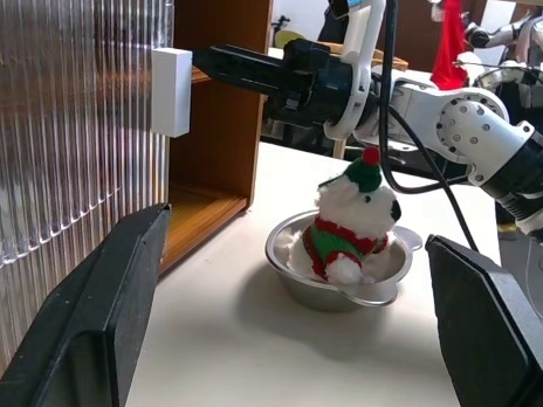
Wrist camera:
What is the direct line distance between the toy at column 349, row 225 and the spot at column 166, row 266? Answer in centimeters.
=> Approx. 16.1cm
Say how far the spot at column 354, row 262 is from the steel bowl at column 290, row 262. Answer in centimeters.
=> Approx. 6.9cm
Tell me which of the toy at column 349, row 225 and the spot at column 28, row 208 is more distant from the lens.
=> The toy at column 349, row 225
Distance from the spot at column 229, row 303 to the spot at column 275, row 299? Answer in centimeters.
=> Approx. 4.0cm
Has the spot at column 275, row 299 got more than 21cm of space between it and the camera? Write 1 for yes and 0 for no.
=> 1
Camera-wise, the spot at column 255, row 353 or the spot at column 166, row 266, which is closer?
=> The spot at column 255, row 353
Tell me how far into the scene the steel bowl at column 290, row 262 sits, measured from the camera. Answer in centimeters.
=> Approx. 41.1cm
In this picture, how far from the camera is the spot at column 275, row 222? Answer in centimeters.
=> Approx. 52.1cm
